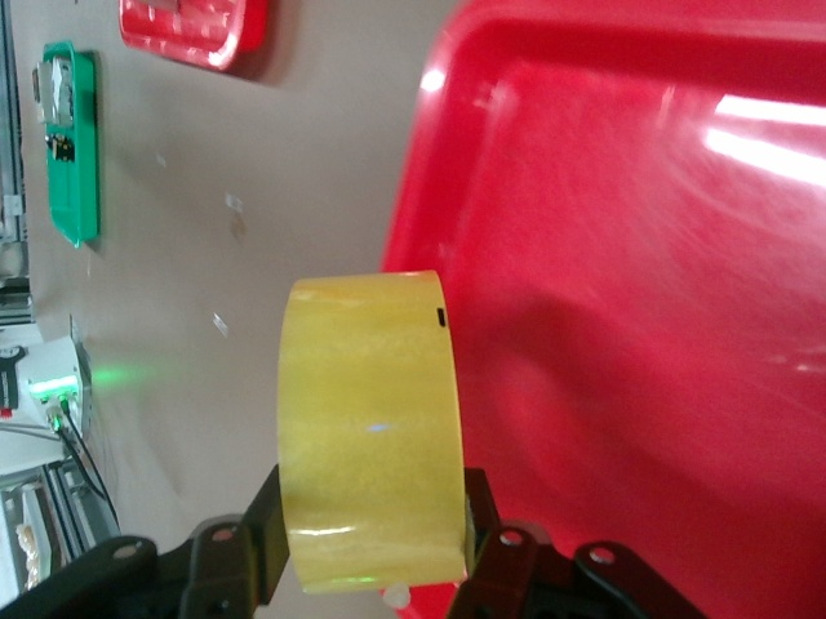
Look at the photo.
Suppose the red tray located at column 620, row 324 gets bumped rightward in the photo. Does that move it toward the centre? no
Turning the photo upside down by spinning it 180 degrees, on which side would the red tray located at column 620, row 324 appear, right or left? left
